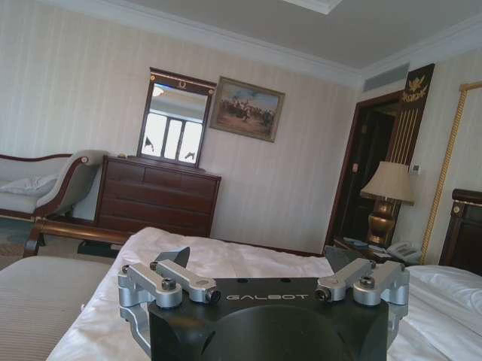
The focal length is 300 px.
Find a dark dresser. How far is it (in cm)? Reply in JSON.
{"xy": [168, 197], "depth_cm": 301.8}
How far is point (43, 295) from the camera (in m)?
1.090
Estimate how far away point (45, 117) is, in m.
3.152
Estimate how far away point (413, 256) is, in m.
2.219
